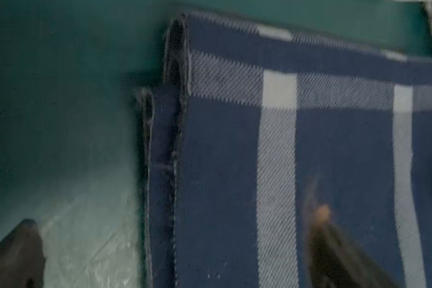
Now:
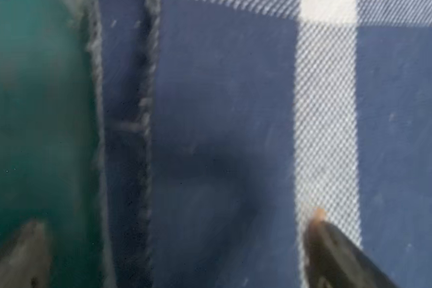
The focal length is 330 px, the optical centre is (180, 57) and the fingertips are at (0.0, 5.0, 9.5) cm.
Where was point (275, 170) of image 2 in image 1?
[245, 197]
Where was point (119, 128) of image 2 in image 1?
[159, 167]
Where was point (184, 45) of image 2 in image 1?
[198, 123]
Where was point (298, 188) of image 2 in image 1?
[258, 209]
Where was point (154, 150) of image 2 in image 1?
[178, 182]
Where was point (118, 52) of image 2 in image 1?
[162, 124]
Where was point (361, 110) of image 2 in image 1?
[298, 162]
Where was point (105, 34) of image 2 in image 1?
[156, 115]
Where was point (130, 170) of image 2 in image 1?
[164, 192]
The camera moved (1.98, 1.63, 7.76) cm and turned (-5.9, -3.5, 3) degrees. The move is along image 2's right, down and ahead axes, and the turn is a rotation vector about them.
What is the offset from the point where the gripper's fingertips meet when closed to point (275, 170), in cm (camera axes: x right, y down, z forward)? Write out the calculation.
Match in image 1: (245, 197)
Lens distortion: small, but non-square pixels can throw off triangulation
Estimated depth ≈ 11.1 cm
Right of the camera ≈ 3.2 cm
Down from the camera ≈ 3.6 cm
Offset = (right, down, depth) − fingertips = (3.2, 3.6, 11.1) − (0.0, 5.0, 9.5) = (3.2, -1.4, 1.6) cm
Would the fingertips close on that exact spot? no
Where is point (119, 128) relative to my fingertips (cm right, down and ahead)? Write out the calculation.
Match in image 1: (159, 167)
Lens distortion: small
With the camera's turn undone = (159, 167) rotated by (5.9, 3.5, -3) degrees = (184, 131)
Shift in x = 184 − 119 = 65 px
Pixels from centre = 184 − 180 = 4 px
Depth = (focal length × move right − pixels from centre × move ahead) / shift = (330 × 1.98 − 4 × 7.76) / 65 = (653.4 − 31.04) / 65 = 622.36 / 65 = 9.6 cm
Right of the camera ≈ -1.8 cm
Down from the camera ≈ 1.9 cm
Offset = (right, down, depth) − fingertips = (-1.8, 1.9, 9.6) − (0.0, 5.0, 9.5) = (-1.8, -3.1, 0.1) cm
Would the fingertips close on that exact spot? no
